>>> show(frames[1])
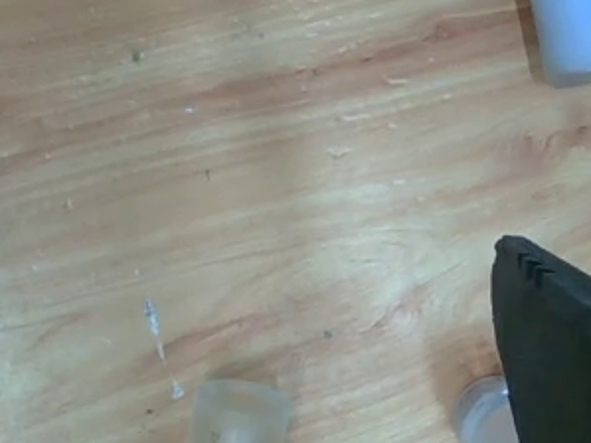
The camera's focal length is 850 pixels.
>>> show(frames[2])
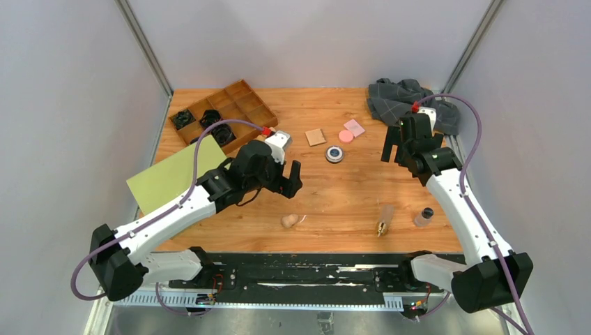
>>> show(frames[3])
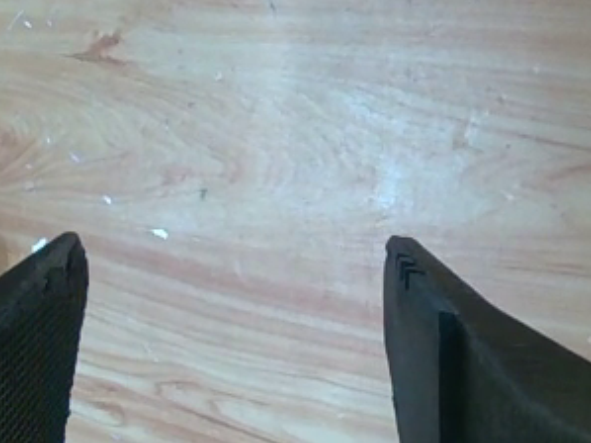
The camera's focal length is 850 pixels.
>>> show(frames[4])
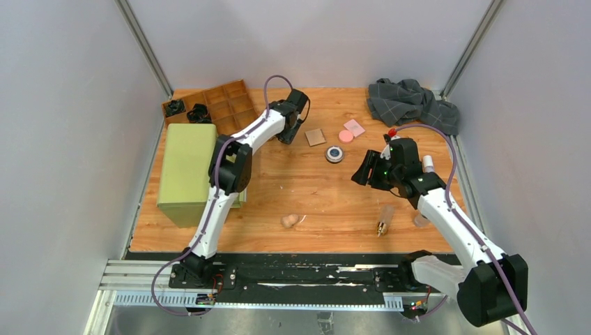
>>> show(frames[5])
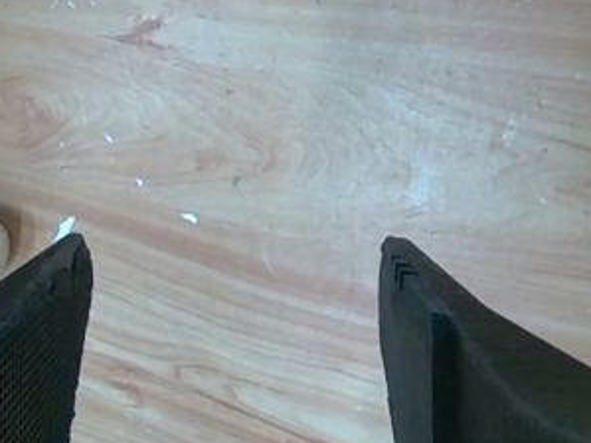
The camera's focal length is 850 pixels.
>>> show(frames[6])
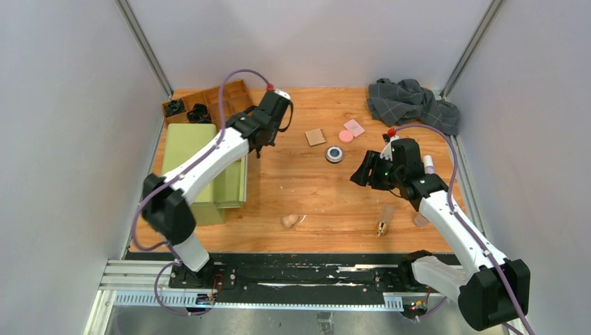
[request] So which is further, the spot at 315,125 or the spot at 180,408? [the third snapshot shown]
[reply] spot at 180,408
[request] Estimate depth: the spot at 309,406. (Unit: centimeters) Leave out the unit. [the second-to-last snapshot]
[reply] 31.3
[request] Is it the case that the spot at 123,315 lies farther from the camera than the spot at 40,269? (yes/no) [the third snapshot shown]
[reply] Yes
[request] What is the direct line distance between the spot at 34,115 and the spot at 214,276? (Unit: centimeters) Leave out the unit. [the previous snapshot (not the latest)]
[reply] 10.4
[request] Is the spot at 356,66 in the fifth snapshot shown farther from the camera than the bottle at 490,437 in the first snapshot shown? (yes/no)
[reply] No
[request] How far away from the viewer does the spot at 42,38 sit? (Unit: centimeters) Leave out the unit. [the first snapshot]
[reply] 32.6
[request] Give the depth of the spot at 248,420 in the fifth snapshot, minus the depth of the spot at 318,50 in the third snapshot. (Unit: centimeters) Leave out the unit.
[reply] 5.8
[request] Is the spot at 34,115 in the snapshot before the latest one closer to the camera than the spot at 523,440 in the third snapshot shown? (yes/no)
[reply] No
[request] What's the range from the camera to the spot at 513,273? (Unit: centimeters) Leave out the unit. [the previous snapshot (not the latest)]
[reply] 26.7
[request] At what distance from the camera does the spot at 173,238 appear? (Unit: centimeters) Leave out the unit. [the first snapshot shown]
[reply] 34.1
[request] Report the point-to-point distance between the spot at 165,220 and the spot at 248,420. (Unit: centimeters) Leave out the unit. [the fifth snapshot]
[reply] 8.1
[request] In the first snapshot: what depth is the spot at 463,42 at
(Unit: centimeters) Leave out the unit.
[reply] 34.2
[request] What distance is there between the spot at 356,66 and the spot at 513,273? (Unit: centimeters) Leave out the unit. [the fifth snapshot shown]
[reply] 8.2
